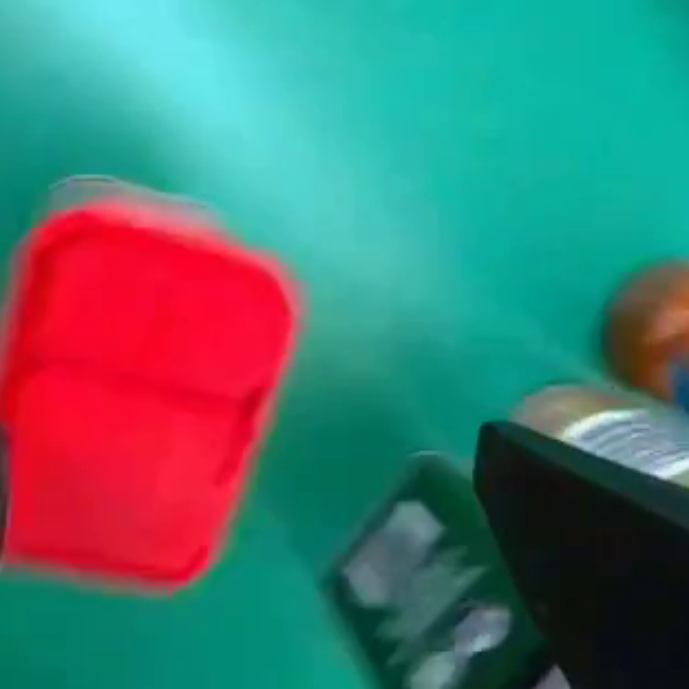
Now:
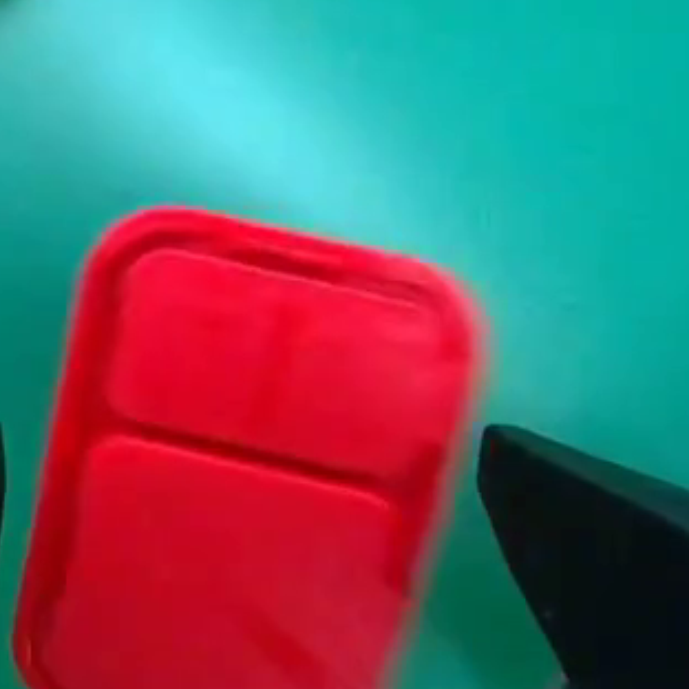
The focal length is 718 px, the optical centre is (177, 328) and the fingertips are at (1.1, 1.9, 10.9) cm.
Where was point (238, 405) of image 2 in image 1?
[133, 350]
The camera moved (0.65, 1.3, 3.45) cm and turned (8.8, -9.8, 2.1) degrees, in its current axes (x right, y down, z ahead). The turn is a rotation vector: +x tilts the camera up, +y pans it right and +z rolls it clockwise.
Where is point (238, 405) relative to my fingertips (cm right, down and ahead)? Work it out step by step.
In image 1: (133, 350)
Lens distortion: small
Corrected for the turn = (133, 350) rotated by (-8.8, 9.8, -2.1) degrees = (260, 462)
Shift in y = 462 - 405 = 57 px
Pixels from centre = 462 - 328 = 134 px
Depth = (focal length × move down - pixels from centre × move ahead) / shift = (718 × 1.3 - 134 × 3.45) / 57 = (933.4 - 462.3) / 57 = 471.1 / 57 = 8.3 cm
Right of the camera = (x - centre x) × depth / focal length = (238 - 177) × 8.3 / 718 = 0.7 cm
Down from the camera = (y - centre y) × depth / focal length = (405 - 328) × 8.3 / 718 = 0.9 cm
From the fingertips = (right, down, depth) - fingertips = (0.7, 0.9, 8.3) - (1.1, 1.9, 10.9) = (-0.4, -1.0, -2.6) cm
If I closed now, would that point be between the fingertips? no
